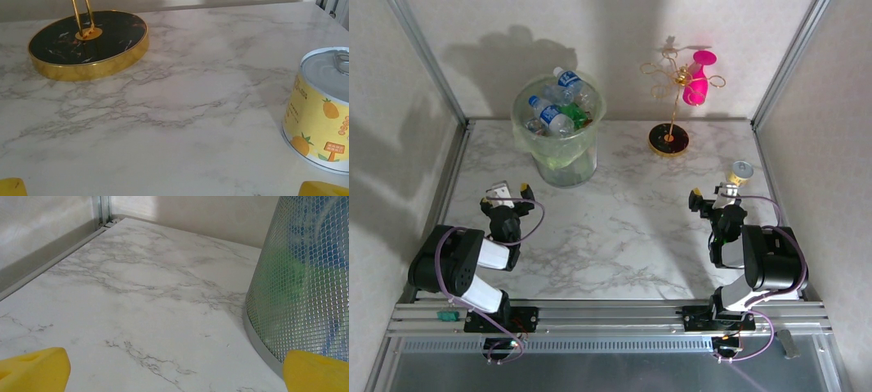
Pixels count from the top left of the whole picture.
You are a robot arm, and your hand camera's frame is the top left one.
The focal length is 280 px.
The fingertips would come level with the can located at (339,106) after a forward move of 8 cm.
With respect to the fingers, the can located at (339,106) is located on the right.
